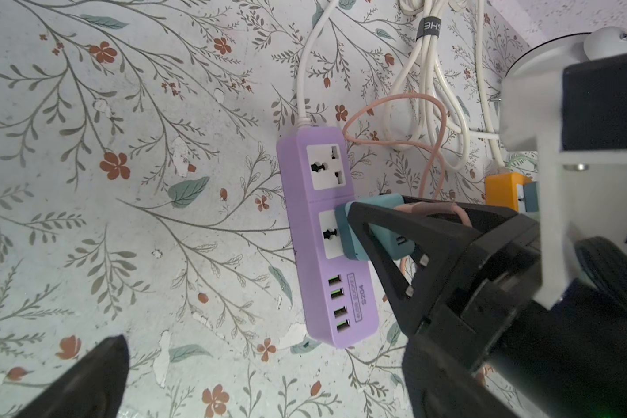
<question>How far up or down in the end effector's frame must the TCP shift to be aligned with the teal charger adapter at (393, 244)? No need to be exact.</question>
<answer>24 mm down</answer>
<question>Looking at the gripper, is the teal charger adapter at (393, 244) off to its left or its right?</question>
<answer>right</answer>
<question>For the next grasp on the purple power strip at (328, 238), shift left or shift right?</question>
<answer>right</answer>
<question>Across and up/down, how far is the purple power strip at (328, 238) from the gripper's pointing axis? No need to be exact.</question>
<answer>41 mm right; 44 mm down</answer>
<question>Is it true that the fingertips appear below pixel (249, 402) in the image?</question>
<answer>no</answer>
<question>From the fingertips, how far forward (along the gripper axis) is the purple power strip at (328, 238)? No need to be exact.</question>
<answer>116 mm</answer>
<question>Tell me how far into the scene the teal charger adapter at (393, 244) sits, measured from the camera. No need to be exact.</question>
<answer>180 mm</answer>
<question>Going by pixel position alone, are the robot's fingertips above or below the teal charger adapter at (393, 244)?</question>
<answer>below</answer>
